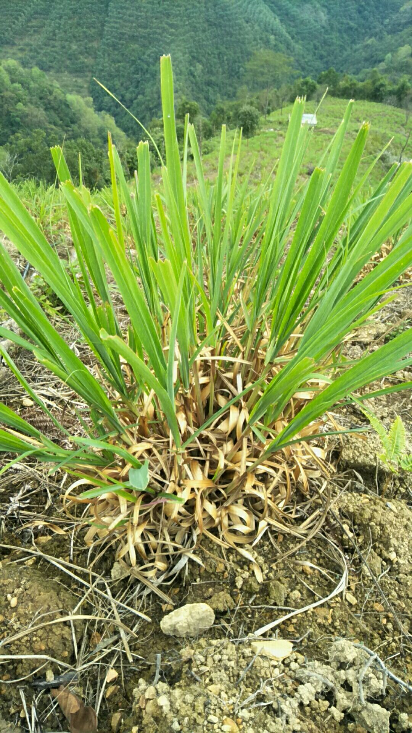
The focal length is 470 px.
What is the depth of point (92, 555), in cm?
80.0
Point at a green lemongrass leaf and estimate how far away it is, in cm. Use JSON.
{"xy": [147, 380], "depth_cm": 56.1}
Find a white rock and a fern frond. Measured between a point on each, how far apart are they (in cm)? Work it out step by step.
White rock: pixel (187, 620), depth ≈ 68.2 cm
Fern frond: pixel (377, 429), depth ≈ 84.1 cm
Offset in the image plane ≈ 42.5 cm
Depth offset = 84.1 - 68.2 = 15.9 cm
Distance = √(offset in the image plane² + depth offset²) = √(42.5² + 15.9²) = 45.4 cm
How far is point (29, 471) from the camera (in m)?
0.907
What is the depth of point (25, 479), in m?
0.906
